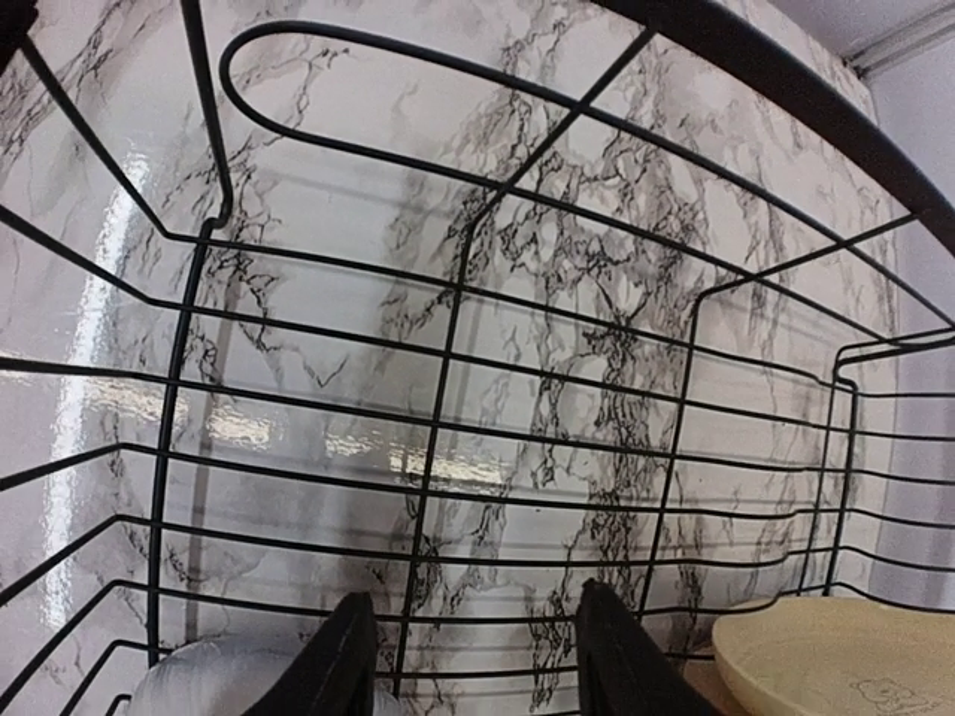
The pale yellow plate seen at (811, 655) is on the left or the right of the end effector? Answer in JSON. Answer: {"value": "right"}
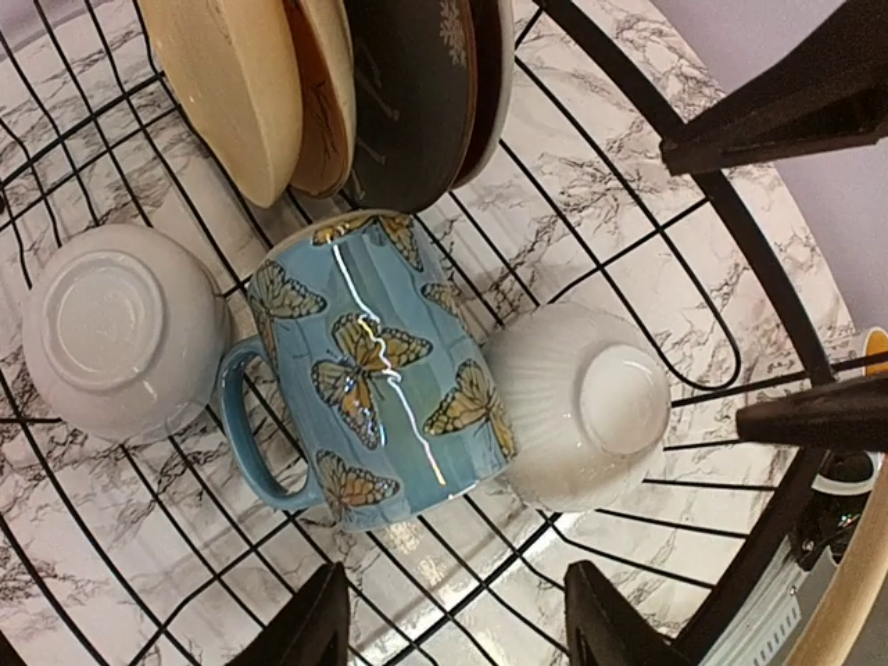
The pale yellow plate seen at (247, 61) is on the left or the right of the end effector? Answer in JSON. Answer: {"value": "left"}
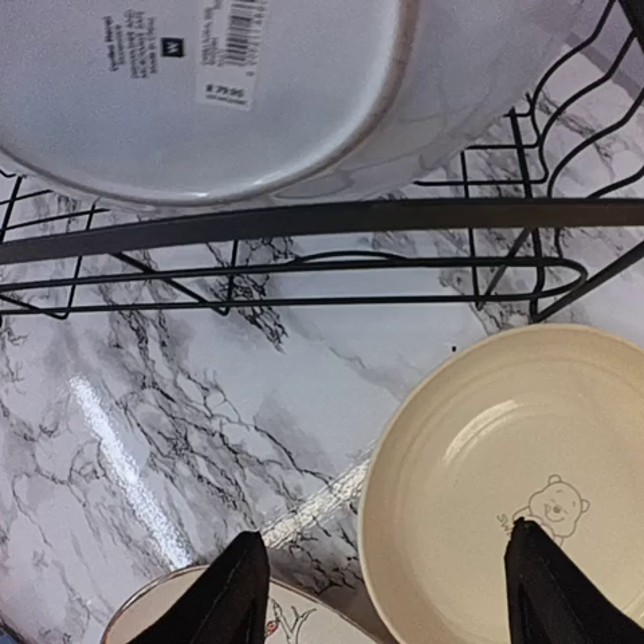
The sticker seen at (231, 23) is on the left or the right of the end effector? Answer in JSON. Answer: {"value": "left"}
